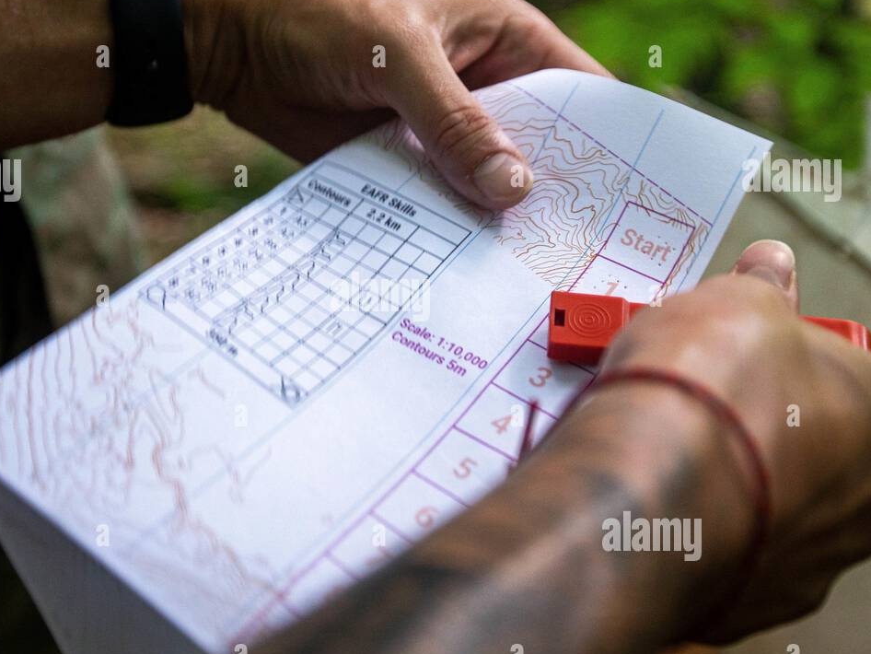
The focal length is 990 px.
Which has more distance from the camera: the folded paper map or the red wristband? Tell me briefly. Answer: The farther one is the folded paper map.
Looking at this photo, what's the depth of the orange plastic clip (centimeters)? Tell me briefly. Answer: Roughly 31.8 cm from the viewpoint.
I'm wondering how far the orange plastic clip @ 611,313 is from the folded paper map @ 325,377. I need it in centimeters. Tell me briefly. Answer: 9.4 cm
